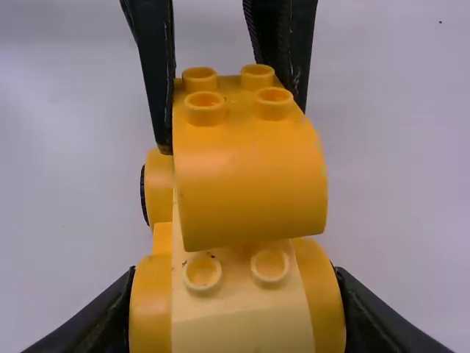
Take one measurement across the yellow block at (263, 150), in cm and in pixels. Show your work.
Real span ≈ 3.3 cm
Edges: (174, 162), (319, 143)
Span in pixels = √((319 − 174)² + (162 − 143)²) = 146 px
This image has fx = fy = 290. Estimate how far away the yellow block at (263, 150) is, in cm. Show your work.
Distance from the camera = focal length × real span ÷ span in pixels = 290 × 3.3 ÷ 146 = 6.6 cm
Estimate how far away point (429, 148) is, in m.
0.158
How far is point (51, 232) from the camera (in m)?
0.124
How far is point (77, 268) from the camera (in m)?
0.113
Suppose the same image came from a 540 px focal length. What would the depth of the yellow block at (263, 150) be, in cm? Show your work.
Distance from the camera = focal length × real span ÷ span in pixels = 540 × 3.3 ÷ 146 = 12.2 cm
